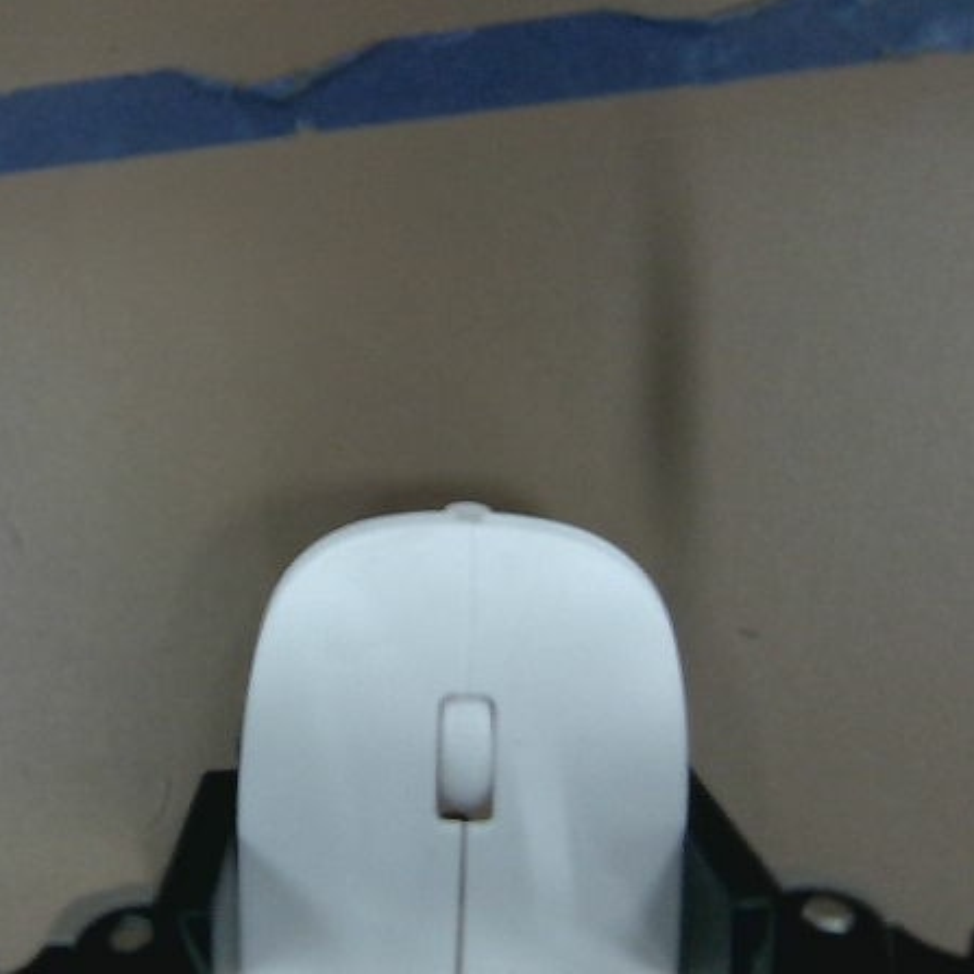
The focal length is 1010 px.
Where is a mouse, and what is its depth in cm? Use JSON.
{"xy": [465, 670], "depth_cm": 12.9}
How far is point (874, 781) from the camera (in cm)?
15.2
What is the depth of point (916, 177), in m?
0.128
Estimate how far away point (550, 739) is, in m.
0.129
